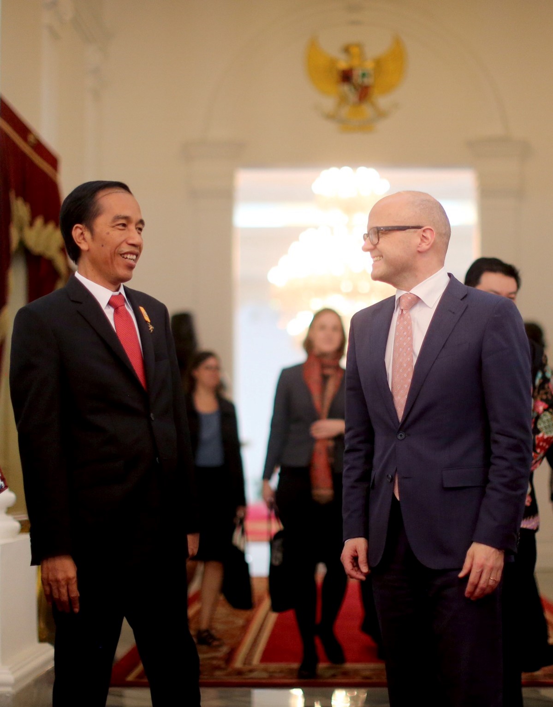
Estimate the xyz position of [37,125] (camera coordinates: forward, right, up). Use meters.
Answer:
(5.98, -1.68, 1.60)

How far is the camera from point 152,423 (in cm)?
231

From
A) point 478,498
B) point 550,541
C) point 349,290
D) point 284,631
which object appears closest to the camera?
point 478,498

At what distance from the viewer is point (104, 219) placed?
2.35 metres

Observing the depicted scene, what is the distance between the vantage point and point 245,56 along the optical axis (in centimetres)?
805

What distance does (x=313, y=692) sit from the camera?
3.81 meters

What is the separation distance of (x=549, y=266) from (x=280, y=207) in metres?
6.88

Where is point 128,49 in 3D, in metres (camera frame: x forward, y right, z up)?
(8.00, -1.38, 2.85)

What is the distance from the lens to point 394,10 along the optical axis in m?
8.00

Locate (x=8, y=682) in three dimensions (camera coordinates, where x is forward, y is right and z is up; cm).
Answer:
(356, -111, -137)

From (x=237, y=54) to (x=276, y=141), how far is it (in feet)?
2.93

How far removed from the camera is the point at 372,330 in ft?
7.92

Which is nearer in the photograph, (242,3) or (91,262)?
(91,262)

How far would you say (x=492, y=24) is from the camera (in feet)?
26.2

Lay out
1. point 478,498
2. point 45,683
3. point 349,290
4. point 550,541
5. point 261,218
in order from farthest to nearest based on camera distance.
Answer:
point 261,218
point 349,290
point 550,541
point 45,683
point 478,498

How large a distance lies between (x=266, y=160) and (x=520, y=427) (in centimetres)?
625

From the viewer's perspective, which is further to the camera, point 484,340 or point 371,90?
point 371,90

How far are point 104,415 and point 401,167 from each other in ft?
20.7

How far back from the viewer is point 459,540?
2.13 m

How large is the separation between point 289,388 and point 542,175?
4504 millimetres

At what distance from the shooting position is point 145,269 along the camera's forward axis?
7973mm

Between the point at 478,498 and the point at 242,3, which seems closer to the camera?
the point at 478,498

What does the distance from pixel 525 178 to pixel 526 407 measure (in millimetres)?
6262
